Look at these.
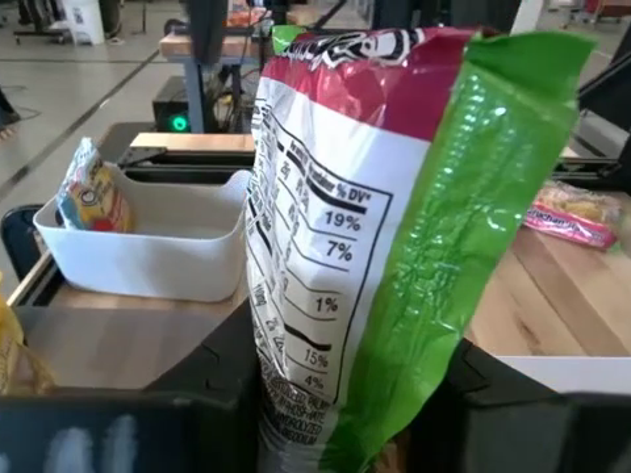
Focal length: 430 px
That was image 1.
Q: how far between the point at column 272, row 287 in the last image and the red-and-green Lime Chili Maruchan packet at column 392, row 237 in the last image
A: 0.9 in
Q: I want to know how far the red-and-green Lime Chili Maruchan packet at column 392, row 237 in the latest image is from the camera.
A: 2.4 in
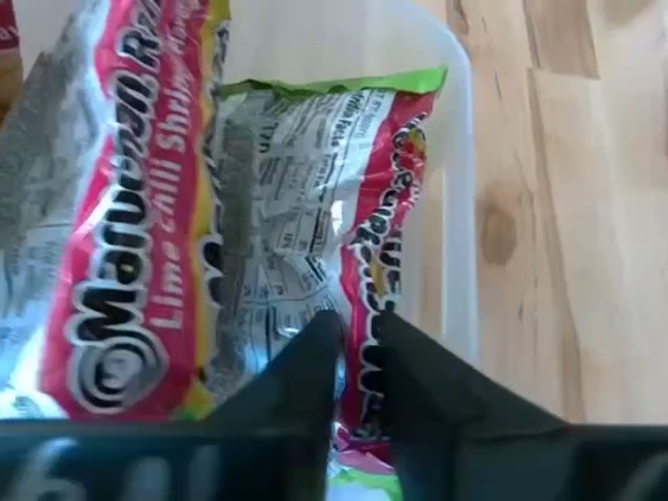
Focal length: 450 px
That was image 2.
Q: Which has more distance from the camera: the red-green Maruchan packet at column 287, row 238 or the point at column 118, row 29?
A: the red-green Maruchan packet at column 287, row 238
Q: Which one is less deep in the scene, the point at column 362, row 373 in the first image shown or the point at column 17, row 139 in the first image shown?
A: the point at column 362, row 373 in the first image shown
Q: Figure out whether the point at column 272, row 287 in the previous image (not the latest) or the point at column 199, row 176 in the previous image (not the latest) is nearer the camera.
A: the point at column 272, row 287 in the previous image (not the latest)
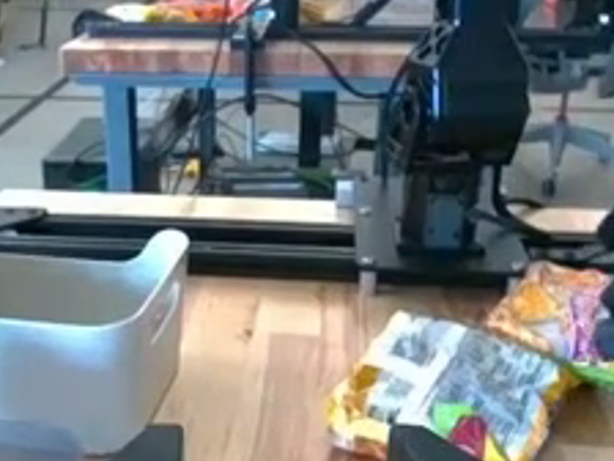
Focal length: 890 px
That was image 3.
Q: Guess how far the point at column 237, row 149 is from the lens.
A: 117.0 in
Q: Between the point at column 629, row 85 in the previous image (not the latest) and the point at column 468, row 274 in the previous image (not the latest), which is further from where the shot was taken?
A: the point at column 629, row 85 in the previous image (not the latest)
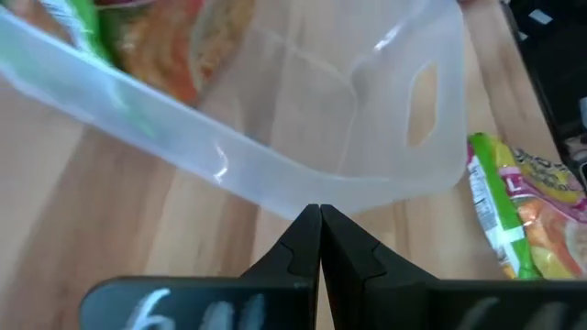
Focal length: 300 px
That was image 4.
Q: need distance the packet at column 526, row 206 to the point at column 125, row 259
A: 8.7 in
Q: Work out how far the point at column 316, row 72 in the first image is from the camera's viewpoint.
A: 2.5 in
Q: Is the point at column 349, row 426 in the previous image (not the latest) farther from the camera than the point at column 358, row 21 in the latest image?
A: yes
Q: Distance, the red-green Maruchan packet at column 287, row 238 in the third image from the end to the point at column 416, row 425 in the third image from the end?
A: 2.4 in
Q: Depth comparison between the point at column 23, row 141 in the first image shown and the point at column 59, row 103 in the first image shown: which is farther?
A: the point at column 59, row 103 in the first image shown
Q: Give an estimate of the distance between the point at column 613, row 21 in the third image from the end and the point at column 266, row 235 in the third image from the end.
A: 10.4 in
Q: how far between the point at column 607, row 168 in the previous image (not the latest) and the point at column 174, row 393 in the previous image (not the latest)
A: 132.0 in
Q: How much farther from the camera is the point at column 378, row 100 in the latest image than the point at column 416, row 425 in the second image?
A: 6.1 in
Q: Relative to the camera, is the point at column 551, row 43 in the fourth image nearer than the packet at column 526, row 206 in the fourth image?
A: no
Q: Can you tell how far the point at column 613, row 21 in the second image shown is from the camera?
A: 10.5 in
